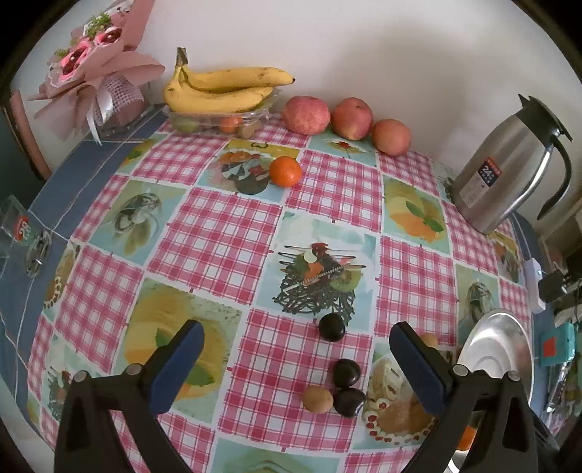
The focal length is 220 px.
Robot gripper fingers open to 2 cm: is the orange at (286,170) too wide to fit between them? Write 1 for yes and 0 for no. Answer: 1
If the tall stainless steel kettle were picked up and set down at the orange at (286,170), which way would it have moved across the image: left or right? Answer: left
